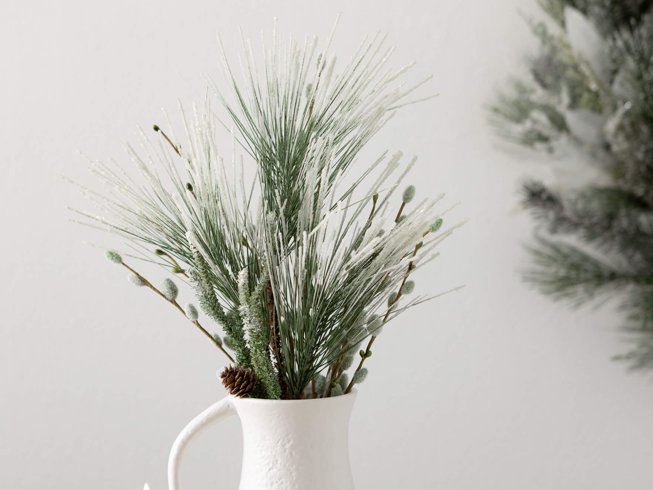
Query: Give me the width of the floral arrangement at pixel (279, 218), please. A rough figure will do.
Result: Approximately 0.3 meters.
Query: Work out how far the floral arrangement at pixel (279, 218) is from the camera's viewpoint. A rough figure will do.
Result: Approximately 1.2 meters.
